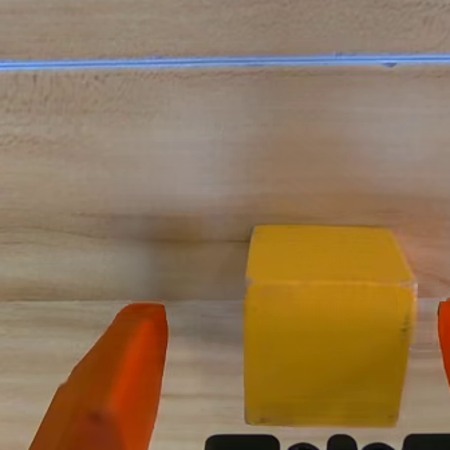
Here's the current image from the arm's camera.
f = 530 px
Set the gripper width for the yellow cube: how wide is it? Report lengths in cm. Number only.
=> 3.7
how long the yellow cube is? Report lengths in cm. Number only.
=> 5.2
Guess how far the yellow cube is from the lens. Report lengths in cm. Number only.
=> 11.6
